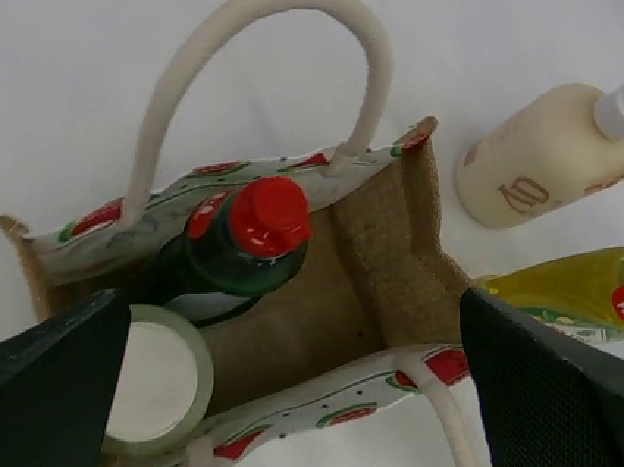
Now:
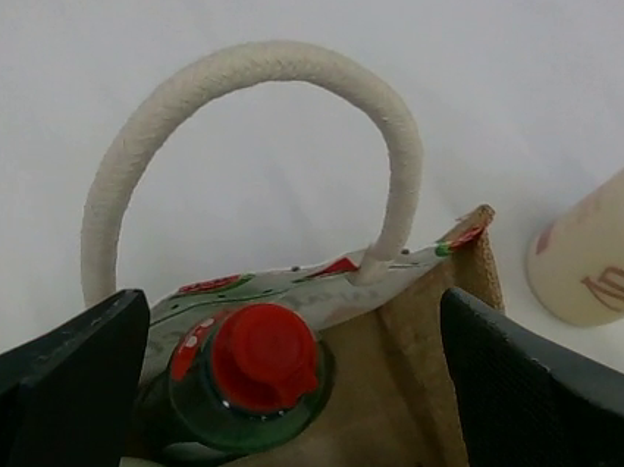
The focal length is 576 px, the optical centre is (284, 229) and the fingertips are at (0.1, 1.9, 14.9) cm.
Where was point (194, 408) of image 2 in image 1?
[209, 260]
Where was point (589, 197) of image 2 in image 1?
[510, 120]
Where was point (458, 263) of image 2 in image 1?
[406, 163]
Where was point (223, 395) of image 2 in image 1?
[239, 246]
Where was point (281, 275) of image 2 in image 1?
[271, 163]
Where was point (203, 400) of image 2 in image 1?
[218, 252]
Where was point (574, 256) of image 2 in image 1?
[494, 168]
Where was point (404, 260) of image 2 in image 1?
[365, 158]
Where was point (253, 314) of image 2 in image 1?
[267, 184]
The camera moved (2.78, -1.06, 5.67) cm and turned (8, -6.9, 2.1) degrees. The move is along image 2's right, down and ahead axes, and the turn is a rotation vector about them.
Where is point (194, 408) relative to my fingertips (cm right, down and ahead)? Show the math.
Same point in image 1: (209, 260)
Lens distortion: small
Without the rotation = (209, 260) rotated by (-8, 6.9, -2.1) degrees = (281, 343)
Parallax in x = 281 − 194 = 87 px
Pixels from centre = 281 − 284 = -3 px
Depth = (focal length × move right − pixels from centre × move ahead) / parallax = (576 × 2.78 − (-3) × 5.67) / 87 = (1601.28 − (-17.01)) / 87 = 1618.29 / 87 = 18.6 cm
Right of the camera = (x − centre x) × depth / focal length = (194 − 284) × 18.6 / 576 = -2.9 cm
Down from the camera = (y − centre y) × depth / focal length = (408 − 229) × 18.6 / 576 = 5.8 cm
From the fingertips = (right, down, depth) − fingertips = (-2.9, 5.8, 18.6) − (0.1, 1.9, 14.9) = (-3.0, 3.9, 3.7) cm
Between the fingers? no
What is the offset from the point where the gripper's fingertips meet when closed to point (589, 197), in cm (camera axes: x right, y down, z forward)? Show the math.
Same point in image 1: (510, 120)
Lens distortion: small, but the point shifts too little to triangulate reliably
Depth ≈ 34.1 cm
Right of the camera = (x − centre x) × depth / focal length = (589 − 284) × 34.1 / 576 = 18.1 cm
Down from the camera = (y − centre y) × depth / focal length = (197 − 229) × 34.1 / 576 = -1.9 cm
From the fingertips = (right, down, depth) − fingertips = (18.1, -1.9, 34.1) − (0.1, 1.9, 14.9) = (18.0, -3.8, 19.2) cm
Between the fingers? no
